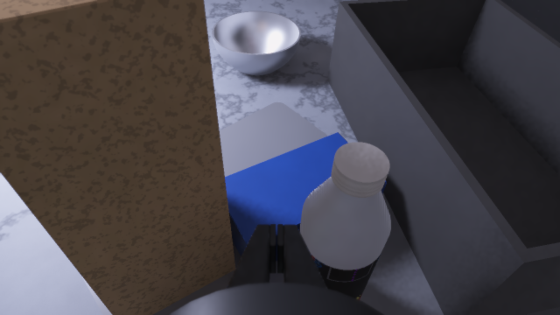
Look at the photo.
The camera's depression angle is 47°.
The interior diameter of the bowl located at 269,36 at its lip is 12 cm.
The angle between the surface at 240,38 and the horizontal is 53°.
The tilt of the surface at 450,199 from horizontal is 90°.
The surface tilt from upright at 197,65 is 0°.
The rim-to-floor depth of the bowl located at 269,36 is 5 cm.
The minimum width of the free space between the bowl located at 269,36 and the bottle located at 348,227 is 28 cm.
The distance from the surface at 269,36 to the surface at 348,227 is 45 cm.
